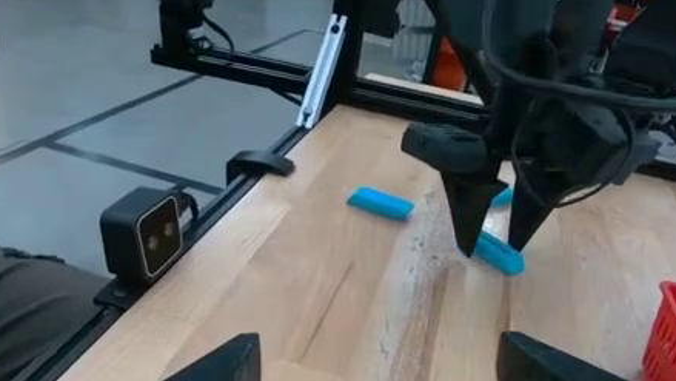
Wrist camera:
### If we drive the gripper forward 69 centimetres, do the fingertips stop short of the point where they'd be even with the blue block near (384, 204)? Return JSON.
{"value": false}

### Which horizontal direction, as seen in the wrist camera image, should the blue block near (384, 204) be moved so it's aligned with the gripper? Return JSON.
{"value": "left"}

